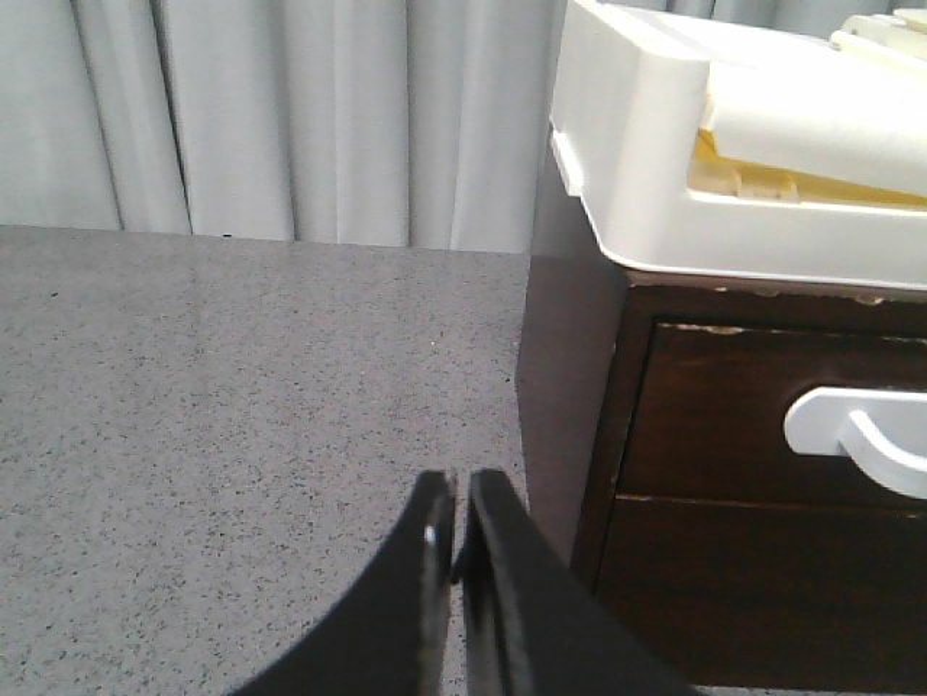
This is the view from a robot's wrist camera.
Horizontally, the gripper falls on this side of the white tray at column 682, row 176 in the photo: left
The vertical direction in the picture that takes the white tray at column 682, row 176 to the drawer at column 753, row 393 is down.
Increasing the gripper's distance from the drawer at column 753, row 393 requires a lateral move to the left.
